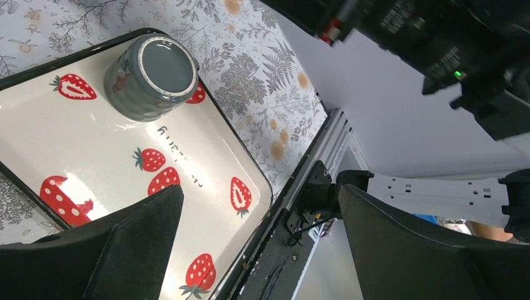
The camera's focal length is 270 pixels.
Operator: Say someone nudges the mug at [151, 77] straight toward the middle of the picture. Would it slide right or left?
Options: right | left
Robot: right
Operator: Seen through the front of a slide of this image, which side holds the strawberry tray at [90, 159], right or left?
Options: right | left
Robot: left
